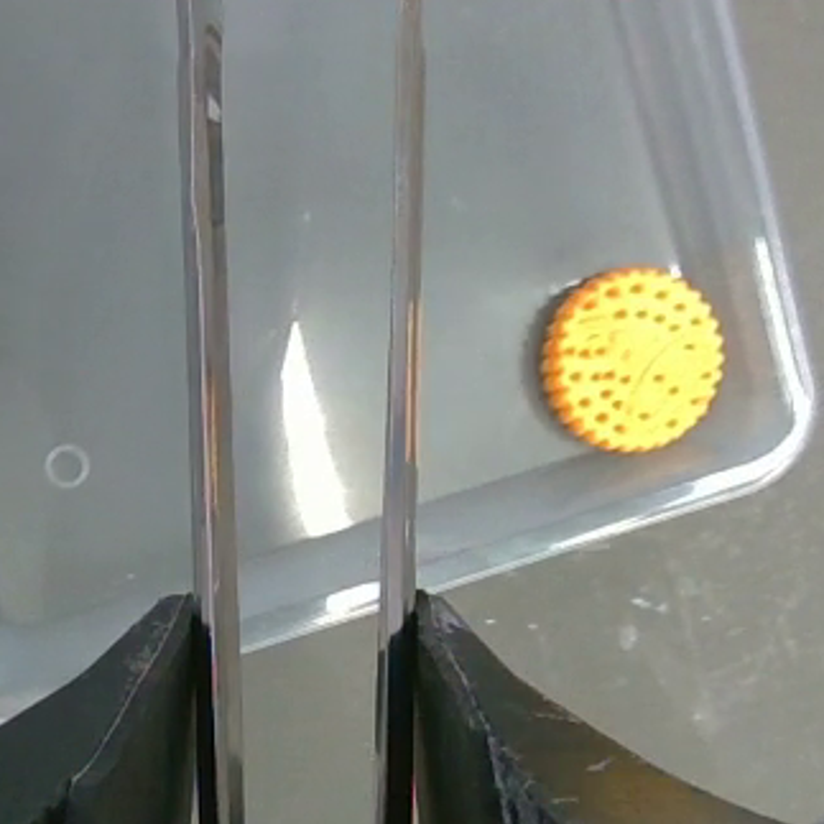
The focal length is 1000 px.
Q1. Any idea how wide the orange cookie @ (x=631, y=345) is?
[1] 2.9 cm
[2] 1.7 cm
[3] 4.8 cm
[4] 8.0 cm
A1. [3]

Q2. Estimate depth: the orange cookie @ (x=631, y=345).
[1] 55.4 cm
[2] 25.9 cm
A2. [2]

